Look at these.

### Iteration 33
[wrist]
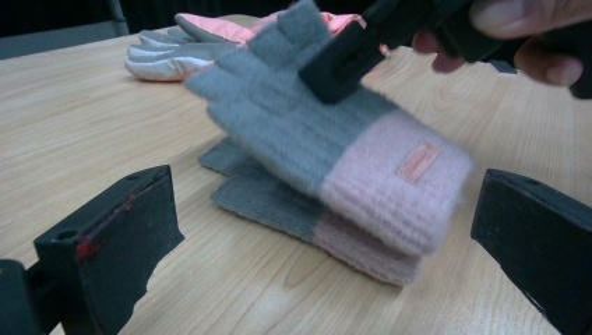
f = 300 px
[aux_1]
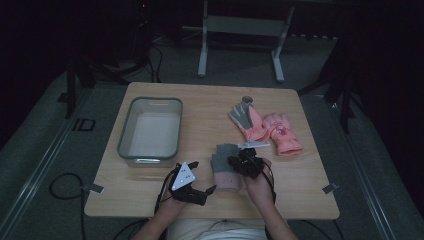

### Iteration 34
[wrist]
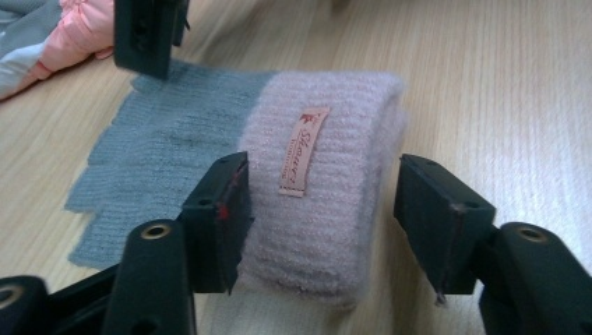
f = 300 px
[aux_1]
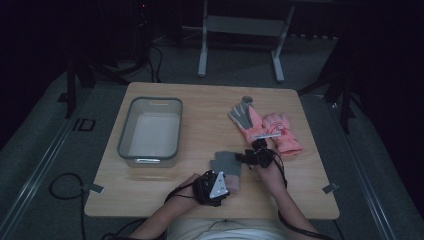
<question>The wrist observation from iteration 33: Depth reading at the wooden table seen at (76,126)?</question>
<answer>25.3 cm</answer>

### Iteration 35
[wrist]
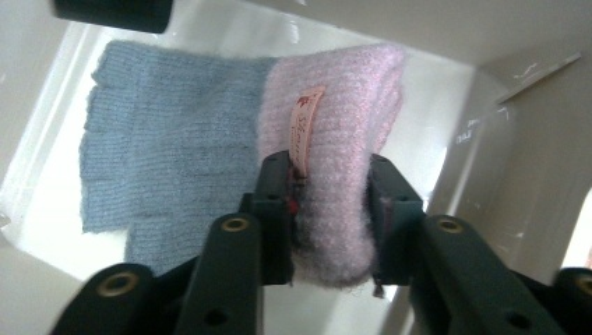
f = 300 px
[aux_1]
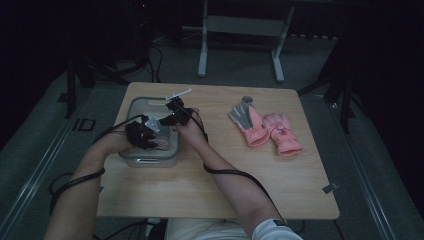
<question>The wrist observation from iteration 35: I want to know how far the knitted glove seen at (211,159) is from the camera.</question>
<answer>12.0 cm</answer>
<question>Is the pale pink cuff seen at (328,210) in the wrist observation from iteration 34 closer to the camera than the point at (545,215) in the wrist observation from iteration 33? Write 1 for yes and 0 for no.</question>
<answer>0</answer>
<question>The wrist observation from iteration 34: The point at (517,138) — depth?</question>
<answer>11.3 cm</answer>
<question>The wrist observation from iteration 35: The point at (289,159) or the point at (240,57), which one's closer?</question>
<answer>the point at (289,159)</answer>
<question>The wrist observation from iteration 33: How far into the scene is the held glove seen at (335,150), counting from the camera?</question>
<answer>14.4 cm</answer>
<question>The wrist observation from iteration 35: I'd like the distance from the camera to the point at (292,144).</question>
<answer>9.6 cm</answer>
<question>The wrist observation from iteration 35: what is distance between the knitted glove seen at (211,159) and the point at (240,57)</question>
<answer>6.7 cm</answer>
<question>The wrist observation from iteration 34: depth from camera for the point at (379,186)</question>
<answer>9.8 cm</answer>
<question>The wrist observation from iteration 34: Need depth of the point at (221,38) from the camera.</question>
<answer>20.3 cm</answer>
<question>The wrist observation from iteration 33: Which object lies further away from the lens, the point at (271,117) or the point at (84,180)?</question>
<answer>the point at (84,180)</answer>
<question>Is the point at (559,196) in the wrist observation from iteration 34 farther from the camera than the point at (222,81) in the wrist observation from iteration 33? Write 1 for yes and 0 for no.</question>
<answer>0</answer>
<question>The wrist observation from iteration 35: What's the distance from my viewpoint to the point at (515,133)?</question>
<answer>13.4 cm</answer>
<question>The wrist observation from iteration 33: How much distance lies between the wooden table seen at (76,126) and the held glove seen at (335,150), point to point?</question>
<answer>23.3 cm</answer>
